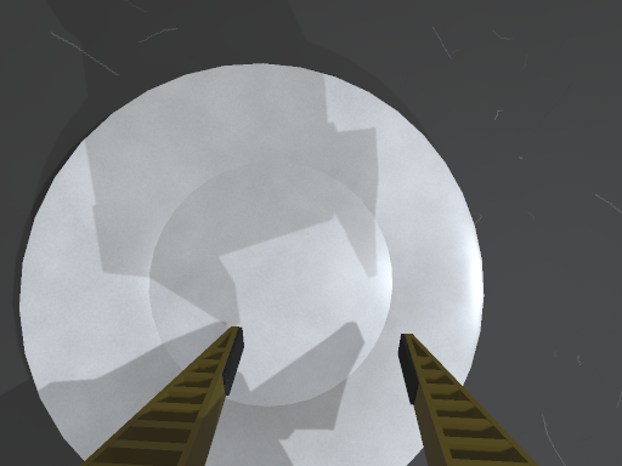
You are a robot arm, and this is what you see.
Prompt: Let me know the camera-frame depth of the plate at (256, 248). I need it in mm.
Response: It's roughly 162 millimeters from the lens.

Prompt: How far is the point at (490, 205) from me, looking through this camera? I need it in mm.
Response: Looks like 193 millimeters.

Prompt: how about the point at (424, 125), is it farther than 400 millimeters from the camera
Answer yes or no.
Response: no

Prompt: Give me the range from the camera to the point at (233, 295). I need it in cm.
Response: Somewhere near 15.8 centimeters.

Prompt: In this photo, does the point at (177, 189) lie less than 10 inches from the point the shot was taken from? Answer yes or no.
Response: yes

